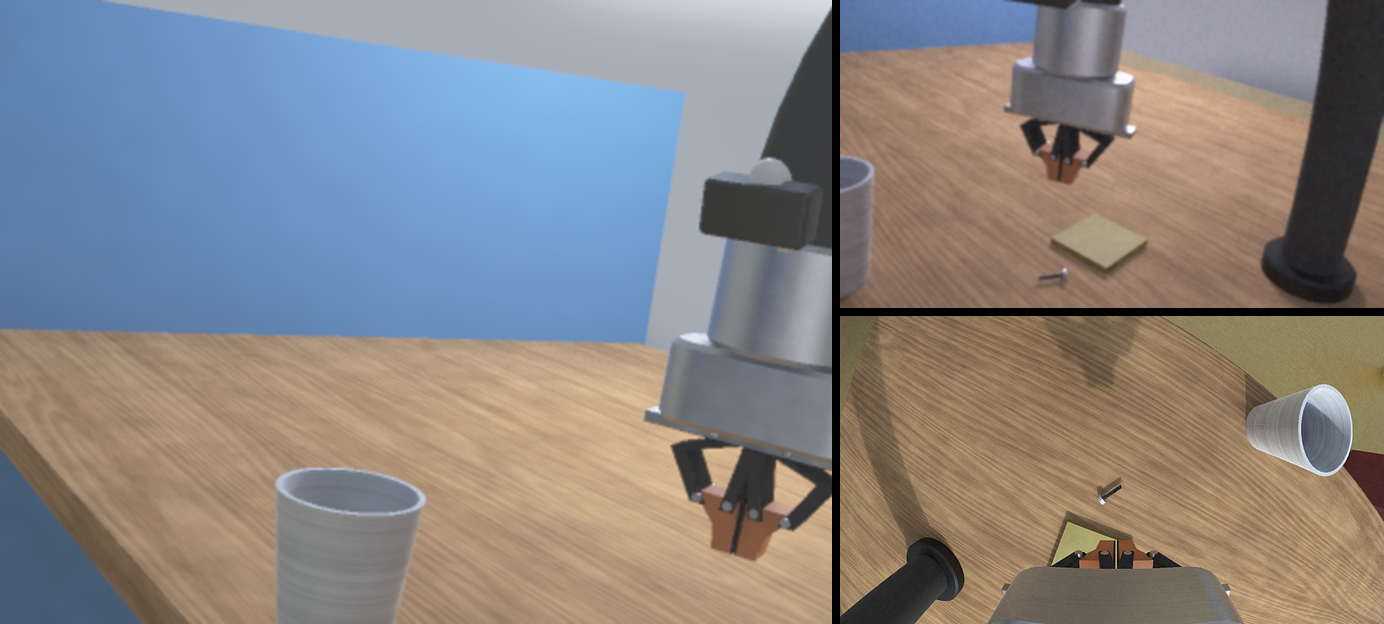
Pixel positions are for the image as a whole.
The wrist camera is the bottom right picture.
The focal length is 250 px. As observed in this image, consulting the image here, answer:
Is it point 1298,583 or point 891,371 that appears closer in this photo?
point 891,371

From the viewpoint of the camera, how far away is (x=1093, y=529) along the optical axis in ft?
0.851

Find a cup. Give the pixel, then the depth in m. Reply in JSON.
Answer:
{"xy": [1317, 429], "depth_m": 0.187}

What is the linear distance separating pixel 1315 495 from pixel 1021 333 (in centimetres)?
40.6

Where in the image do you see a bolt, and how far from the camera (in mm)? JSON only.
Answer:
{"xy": [1109, 494], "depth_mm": 249}

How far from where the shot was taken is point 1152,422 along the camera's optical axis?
0.804 feet

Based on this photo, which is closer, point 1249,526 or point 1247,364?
point 1249,526

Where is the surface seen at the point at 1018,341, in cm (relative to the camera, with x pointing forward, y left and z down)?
(23.0, 9.8, -13.4)

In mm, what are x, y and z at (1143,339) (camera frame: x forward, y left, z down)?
(232, -32, -131)

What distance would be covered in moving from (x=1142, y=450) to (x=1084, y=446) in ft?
0.187

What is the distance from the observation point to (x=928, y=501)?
0.841 feet

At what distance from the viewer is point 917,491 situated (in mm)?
254

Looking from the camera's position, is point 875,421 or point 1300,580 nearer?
point 875,421

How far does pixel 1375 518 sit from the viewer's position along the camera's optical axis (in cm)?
27.0

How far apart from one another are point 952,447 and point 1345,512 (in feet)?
1.762

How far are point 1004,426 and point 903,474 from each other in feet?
0.539

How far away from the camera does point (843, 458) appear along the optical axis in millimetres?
245

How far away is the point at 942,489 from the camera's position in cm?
25.4

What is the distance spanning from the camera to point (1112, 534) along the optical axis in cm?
26.3
